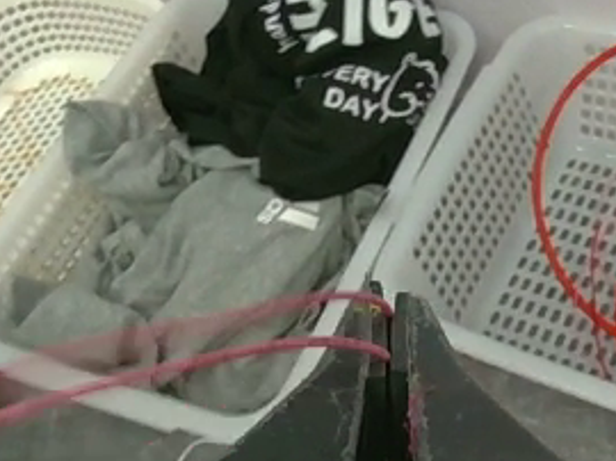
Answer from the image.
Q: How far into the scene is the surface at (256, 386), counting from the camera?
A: Approximately 0.604 meters.
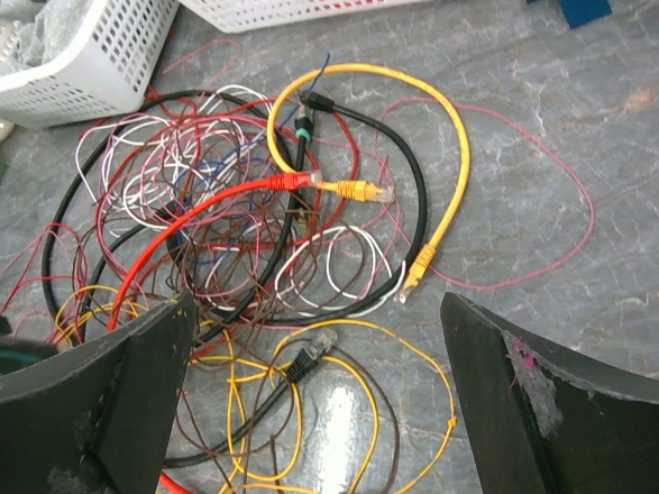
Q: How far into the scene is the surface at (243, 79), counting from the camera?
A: Approximately 0.450 meters.
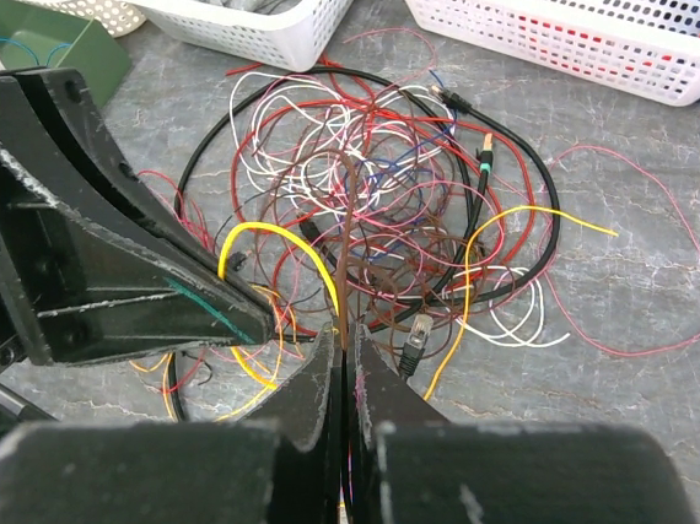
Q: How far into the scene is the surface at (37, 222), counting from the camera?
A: Approximately 0.166 meters.
